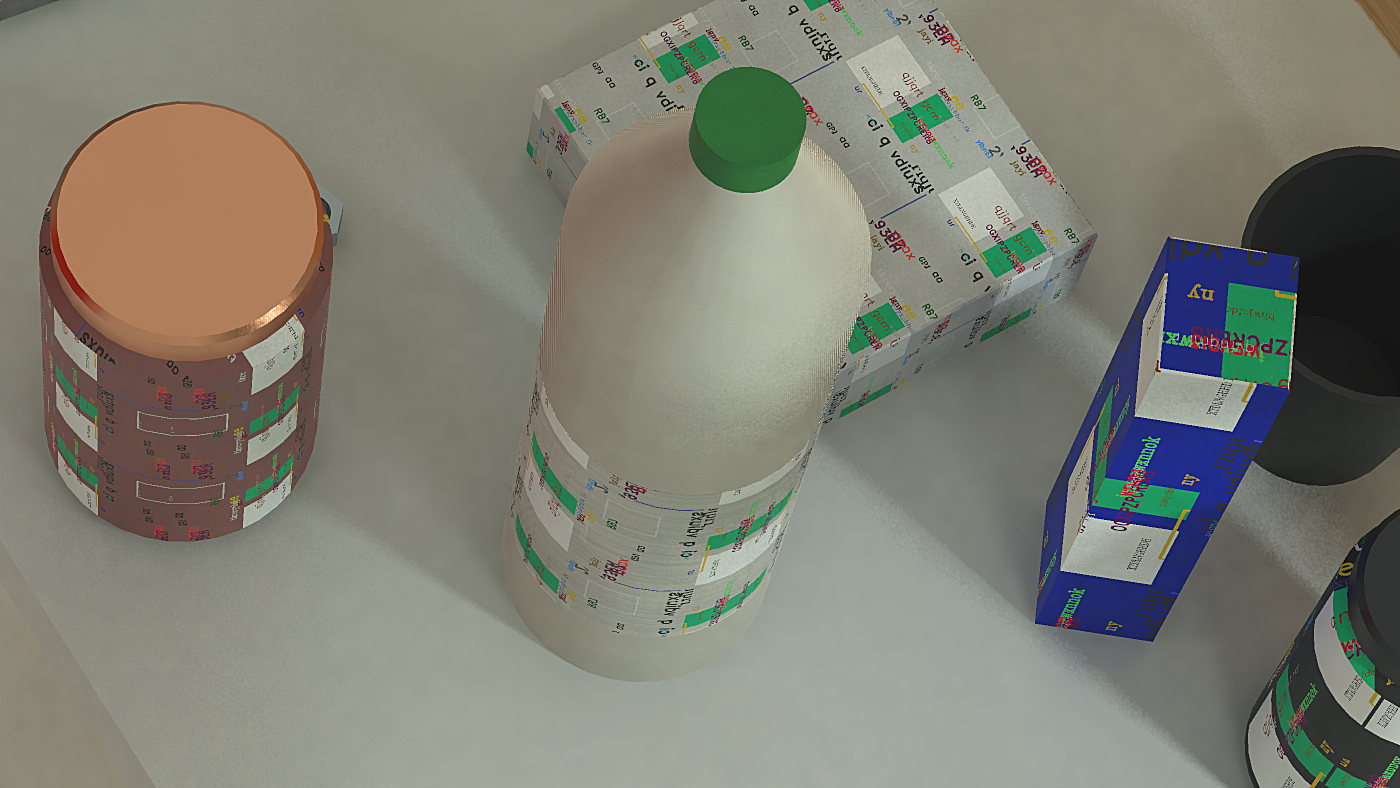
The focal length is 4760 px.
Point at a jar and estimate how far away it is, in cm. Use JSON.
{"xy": [183, 320], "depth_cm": 140.2}
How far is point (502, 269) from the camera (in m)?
1.59
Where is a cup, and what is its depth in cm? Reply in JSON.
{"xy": [1337, 313], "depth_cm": 160.7}
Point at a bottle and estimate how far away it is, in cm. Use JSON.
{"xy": [681, 380], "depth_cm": 132.2}
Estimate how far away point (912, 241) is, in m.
1.56
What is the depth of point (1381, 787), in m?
1.47
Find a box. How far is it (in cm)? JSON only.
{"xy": [1167, 437], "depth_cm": 141.5}
